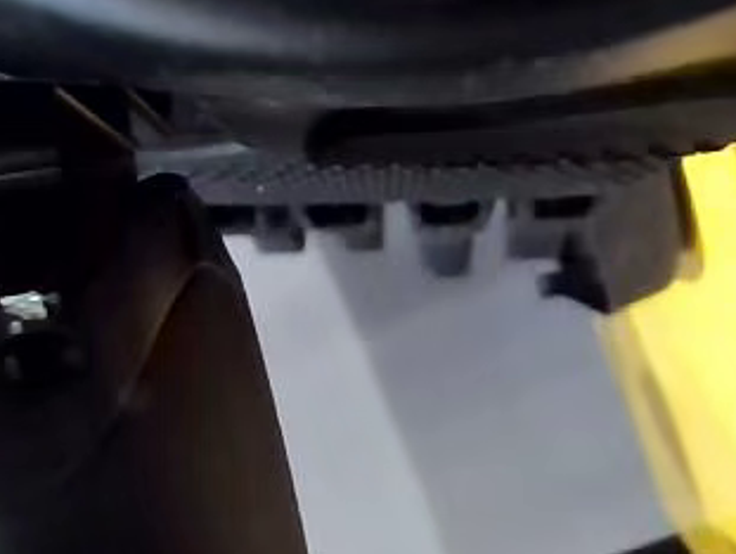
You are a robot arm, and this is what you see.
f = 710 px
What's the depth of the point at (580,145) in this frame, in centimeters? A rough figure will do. 8 centimeters
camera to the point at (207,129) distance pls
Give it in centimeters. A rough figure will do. 7 centimeters
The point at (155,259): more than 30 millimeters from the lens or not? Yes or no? Yes
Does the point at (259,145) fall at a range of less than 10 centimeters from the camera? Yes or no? Yes
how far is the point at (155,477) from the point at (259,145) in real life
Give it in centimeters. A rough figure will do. 3 centimeters
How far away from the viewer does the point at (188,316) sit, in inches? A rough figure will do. 3 inches
